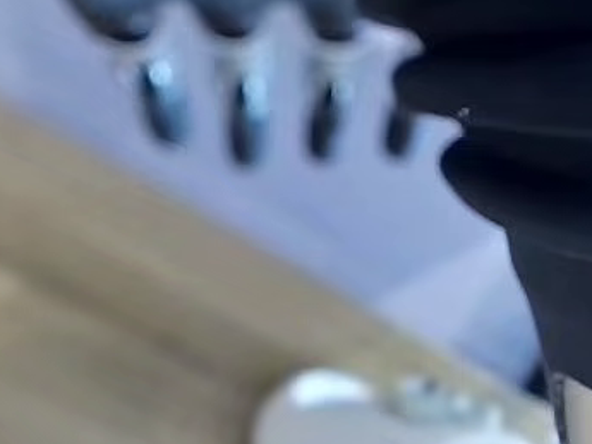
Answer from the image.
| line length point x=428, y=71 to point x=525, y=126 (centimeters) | 1.6 |
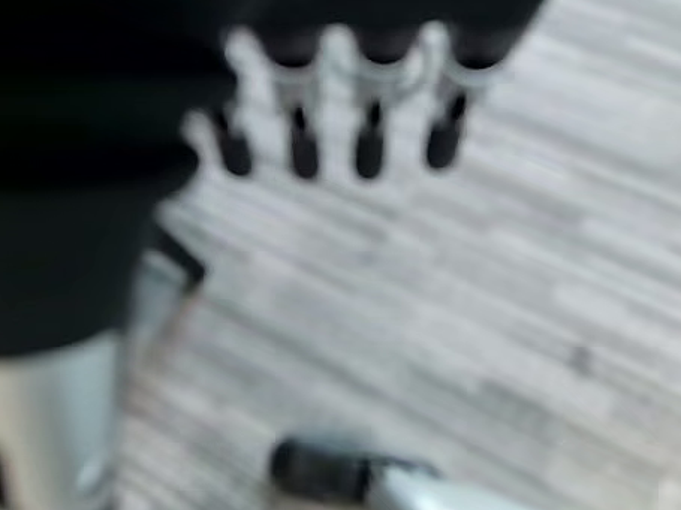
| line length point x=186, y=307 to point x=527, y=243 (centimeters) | 47.9 |
